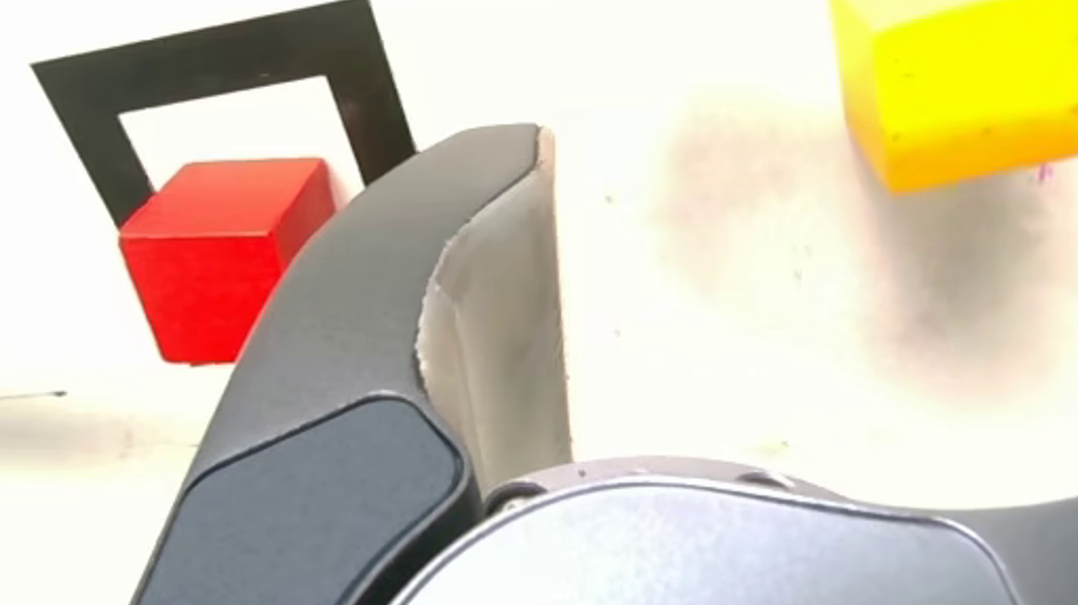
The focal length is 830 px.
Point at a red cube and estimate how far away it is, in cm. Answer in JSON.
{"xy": [207, 249], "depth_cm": 19.7}
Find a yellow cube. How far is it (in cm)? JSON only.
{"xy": [963, 38], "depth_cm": 16.0}
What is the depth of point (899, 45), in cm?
16.2
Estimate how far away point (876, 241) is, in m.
0.228
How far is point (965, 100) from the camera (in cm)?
16.6
